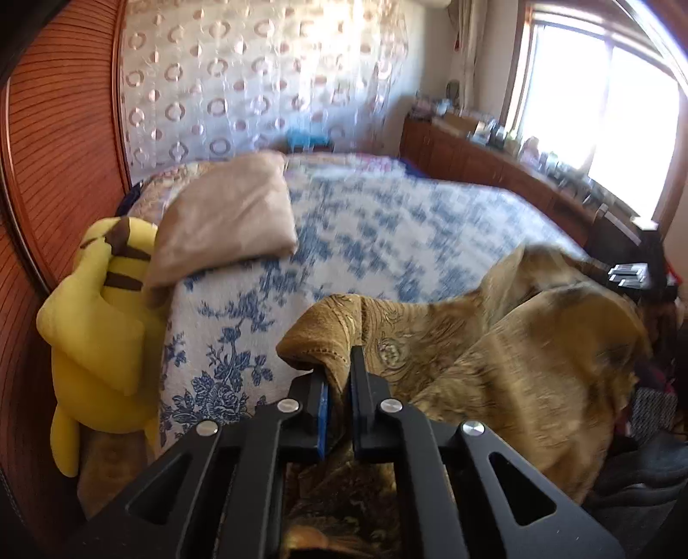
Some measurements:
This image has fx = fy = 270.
Query: Along the viewing direction, how far away is the spot at (x=514, y=90)?
Result: about 4.2 feet
Query: Please compute the straight-line distance between the spot at (x=324, y=167) and the spot at (x=526, y=109).
Result: about 5.7 feet
Query: Looking at this photo, what's the depth of the spot at (x=252, y=185)?
Result: about 0.9 feet
Query: Depth to the spot at (x=324, y=167), please.
Result: about 4.0 feet
Query: Can you see whether the spot at (x=284, y=427) or the spot at (x=431, y=157) is farther from the camera?
Result: the spot at (x=431, y=157)
Query: Give the 3D distance separating the spot at (x=284, y=427) and the spot at (x=252, y=185).
Result: about 0.9 feet
Query: What is the depth value of the spot at (x=526, y=109)?
Result: about 4.5 feet
Query: Looking at this photo, what's the depth of the spot at (x=244, y=288)?
Result: about 0.7 feet
